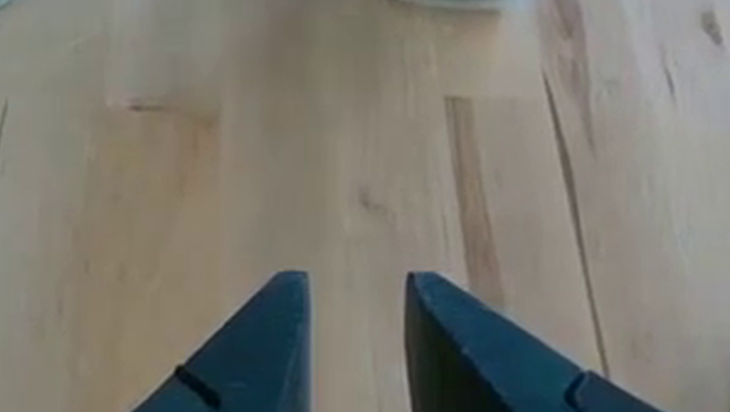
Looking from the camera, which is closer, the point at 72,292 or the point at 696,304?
the point at 72,292

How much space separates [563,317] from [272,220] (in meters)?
0.11

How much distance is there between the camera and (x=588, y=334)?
28.8cm

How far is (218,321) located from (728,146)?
21.9cm

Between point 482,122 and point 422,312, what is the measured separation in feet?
0.75

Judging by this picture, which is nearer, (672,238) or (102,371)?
(102,371)

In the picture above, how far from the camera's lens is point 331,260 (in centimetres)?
28.0

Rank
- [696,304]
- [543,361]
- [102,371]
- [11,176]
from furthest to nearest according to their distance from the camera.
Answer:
[696,304]
[11,176]
[102,371]
[543,361]

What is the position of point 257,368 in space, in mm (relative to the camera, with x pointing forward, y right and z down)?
(76, -10, 15)

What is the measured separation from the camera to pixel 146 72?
0.30 meters

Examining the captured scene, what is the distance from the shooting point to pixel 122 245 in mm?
267

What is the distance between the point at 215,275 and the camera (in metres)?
0.27

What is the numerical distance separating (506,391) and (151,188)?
222 millimetres

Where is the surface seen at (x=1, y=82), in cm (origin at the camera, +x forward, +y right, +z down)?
(28.3, -13.4, -4.5)

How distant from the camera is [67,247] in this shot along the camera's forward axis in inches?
10.34

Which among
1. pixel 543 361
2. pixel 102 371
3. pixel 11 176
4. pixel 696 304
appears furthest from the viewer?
pixel 696 304

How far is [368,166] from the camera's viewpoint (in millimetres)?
300

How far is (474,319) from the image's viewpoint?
9.3 cm

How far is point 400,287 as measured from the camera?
282 millimetres

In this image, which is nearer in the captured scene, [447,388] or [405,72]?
[447,388]

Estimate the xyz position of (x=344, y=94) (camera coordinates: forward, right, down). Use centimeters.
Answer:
(31.1, -0.9, -4.3)

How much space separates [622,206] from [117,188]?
18.9 centimetres

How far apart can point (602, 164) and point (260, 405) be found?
0.901 ft
